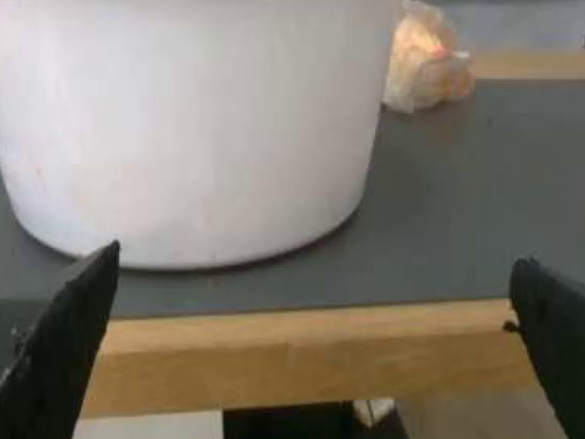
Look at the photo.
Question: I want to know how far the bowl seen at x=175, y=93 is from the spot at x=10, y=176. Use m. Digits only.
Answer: 0.099

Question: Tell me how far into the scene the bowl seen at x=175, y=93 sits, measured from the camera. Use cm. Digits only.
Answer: 19.3

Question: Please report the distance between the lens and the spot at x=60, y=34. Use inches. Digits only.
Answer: 7.3

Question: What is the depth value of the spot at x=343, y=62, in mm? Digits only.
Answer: 223

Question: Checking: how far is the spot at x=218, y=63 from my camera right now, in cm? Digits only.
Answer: 19.3

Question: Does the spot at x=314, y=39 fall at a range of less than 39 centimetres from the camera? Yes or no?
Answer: yes

